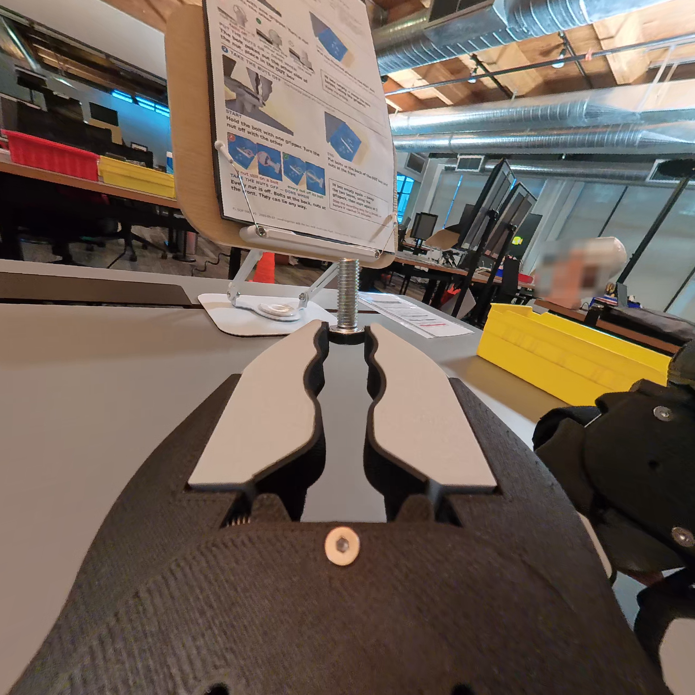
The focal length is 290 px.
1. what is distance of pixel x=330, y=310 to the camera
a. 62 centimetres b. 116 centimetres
a. 62 centimetres
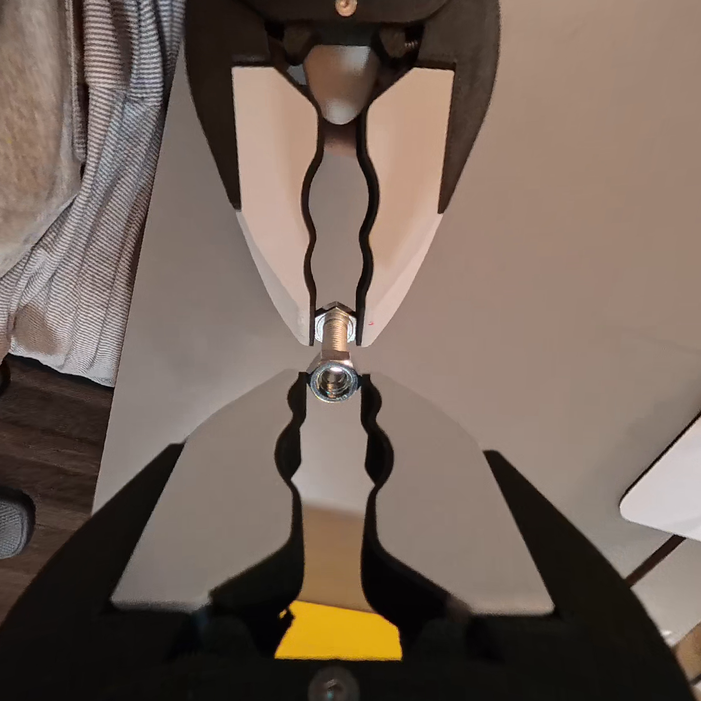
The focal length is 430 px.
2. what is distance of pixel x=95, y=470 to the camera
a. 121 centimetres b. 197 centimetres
a. 121 centimetres
